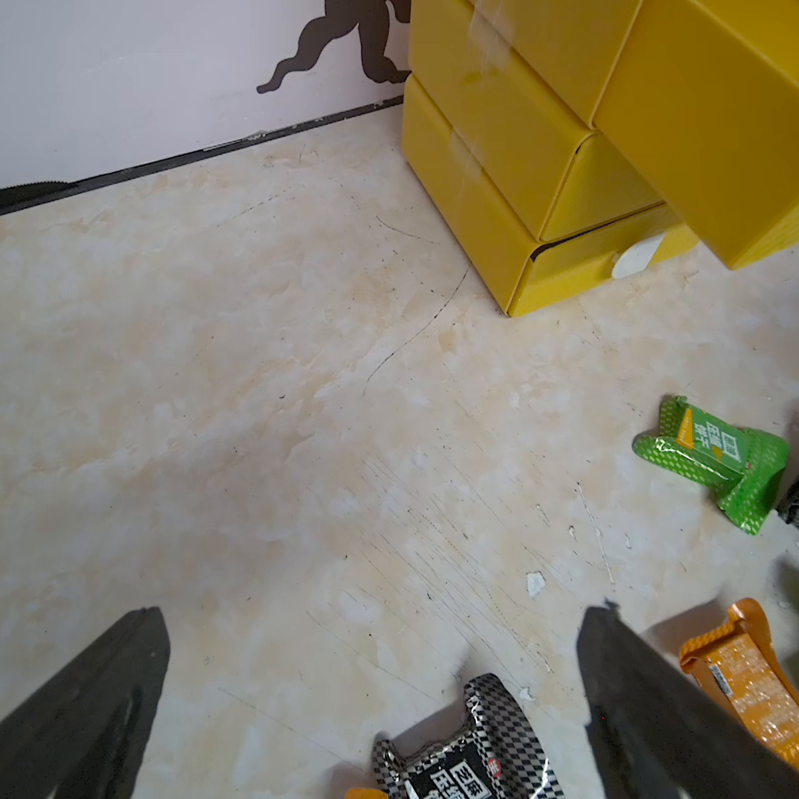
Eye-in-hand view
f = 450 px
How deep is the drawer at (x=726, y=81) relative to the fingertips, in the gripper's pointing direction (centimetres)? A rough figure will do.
12 centimetres.
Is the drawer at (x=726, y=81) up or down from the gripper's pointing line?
Up.
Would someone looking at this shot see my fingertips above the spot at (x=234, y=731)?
Yes.
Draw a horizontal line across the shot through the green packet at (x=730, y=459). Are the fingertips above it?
No.
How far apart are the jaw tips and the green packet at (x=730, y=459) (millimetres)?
300 millimetres.
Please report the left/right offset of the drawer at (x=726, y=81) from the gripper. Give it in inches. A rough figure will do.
5 inches right.
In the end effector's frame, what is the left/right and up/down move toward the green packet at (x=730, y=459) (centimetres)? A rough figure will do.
23 centimetres right; 8 centimetres down.
